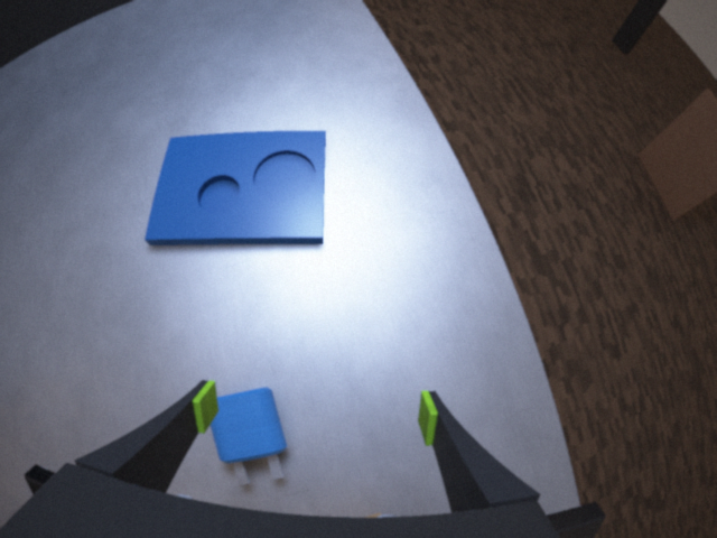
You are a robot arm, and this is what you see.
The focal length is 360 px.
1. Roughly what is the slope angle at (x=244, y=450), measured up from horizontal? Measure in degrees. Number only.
0
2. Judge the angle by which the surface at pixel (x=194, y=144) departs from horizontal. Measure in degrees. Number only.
0
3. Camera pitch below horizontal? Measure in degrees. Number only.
71
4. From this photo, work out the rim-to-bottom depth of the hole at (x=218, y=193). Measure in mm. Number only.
8
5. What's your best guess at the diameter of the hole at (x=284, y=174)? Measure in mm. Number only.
46
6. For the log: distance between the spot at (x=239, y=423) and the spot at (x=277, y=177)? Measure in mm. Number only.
173
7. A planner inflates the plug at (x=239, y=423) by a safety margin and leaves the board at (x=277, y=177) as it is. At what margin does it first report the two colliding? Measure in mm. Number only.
98
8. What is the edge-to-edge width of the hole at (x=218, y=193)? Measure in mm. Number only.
33
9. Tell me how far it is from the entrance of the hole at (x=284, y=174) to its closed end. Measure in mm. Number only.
5
